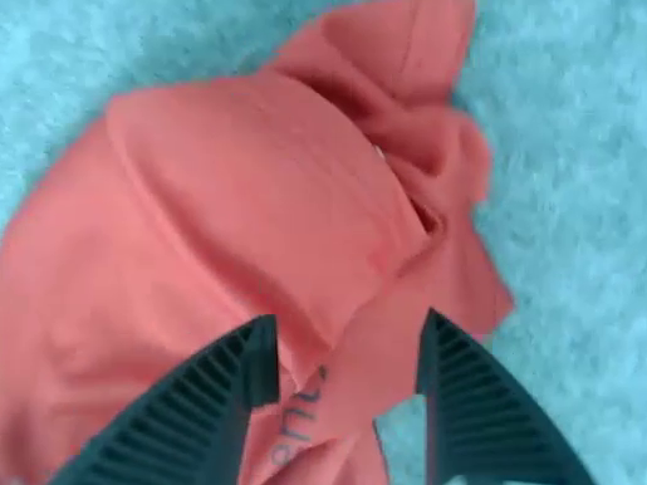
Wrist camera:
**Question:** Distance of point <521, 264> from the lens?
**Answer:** Approximately 22.1 cm.

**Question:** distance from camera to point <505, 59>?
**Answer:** Approximately 20.8 cm.

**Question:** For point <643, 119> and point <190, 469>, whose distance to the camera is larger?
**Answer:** Point <643, 119>.

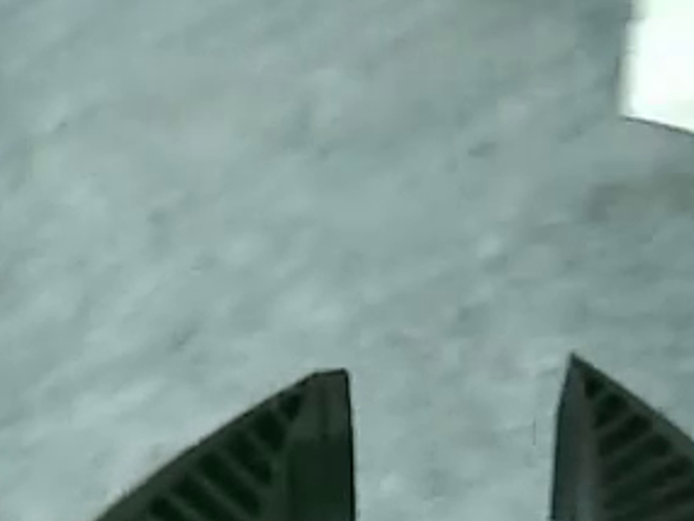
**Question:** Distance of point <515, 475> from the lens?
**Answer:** Approximately 24.2 cm.

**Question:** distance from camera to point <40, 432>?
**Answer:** Approximately 25.2 cm.

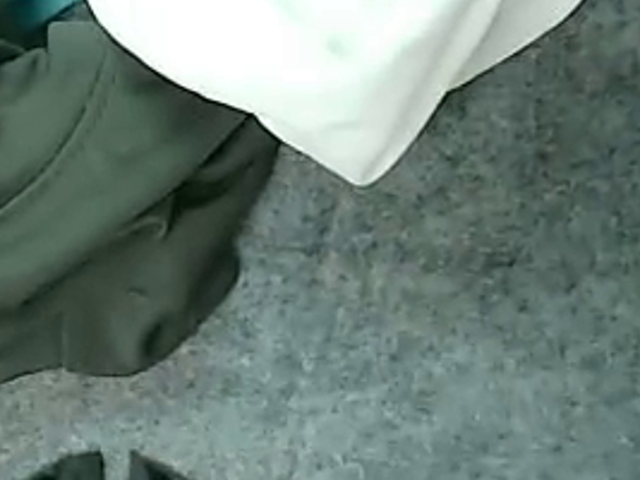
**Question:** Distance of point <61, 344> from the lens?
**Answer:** Approximately 25.0 cm.

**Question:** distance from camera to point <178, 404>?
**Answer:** Approximately 27.0 cm.

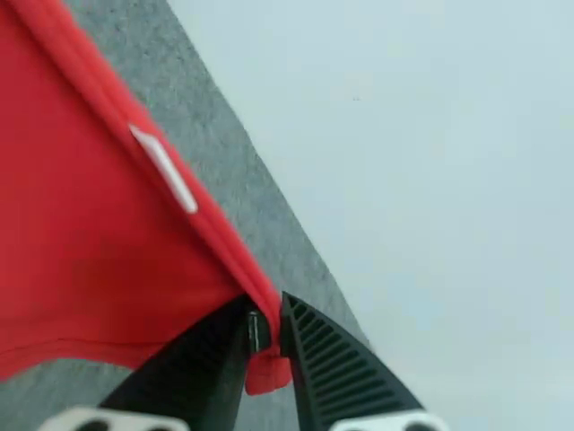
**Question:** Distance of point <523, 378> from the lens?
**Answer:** Approximately 62.0 cm.

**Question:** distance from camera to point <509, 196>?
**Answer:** Approximately 46.2 cm.

